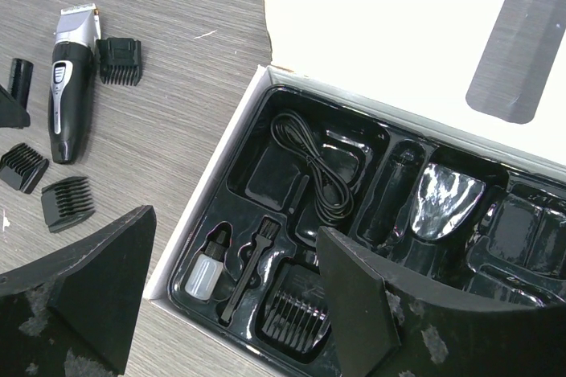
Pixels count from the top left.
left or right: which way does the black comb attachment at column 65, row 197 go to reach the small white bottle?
Right.
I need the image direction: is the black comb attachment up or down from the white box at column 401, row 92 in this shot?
Down.
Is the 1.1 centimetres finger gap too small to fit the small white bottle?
Yes.
